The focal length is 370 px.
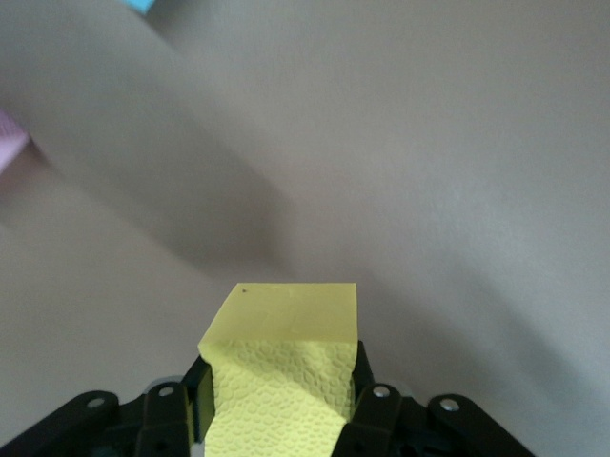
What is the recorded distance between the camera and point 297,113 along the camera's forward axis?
242mm

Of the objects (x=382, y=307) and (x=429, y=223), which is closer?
(x=429, y=223)

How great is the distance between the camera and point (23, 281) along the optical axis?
281 millimetres

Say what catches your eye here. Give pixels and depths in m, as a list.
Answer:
- yellow cube (287, 380): 0.139 m

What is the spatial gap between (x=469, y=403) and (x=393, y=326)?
193 mm

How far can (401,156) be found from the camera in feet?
0.82

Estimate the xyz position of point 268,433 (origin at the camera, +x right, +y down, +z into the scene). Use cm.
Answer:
(-1.6, 8.0, 14.7)

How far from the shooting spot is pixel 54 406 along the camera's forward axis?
0.32 m

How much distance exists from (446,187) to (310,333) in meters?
0.17

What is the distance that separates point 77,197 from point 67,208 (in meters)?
0.01

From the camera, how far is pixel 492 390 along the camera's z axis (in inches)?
12.56

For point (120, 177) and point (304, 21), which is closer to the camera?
point (304, 21)

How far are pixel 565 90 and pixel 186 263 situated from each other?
0.29 meters

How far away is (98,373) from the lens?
1.019ft

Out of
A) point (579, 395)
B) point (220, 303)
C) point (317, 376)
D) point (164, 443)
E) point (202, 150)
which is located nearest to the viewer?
point (164, 443)

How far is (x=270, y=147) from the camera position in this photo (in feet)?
0.82

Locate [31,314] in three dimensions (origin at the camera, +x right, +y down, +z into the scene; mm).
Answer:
(-220, 65, 291)

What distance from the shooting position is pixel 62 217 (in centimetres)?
26.5
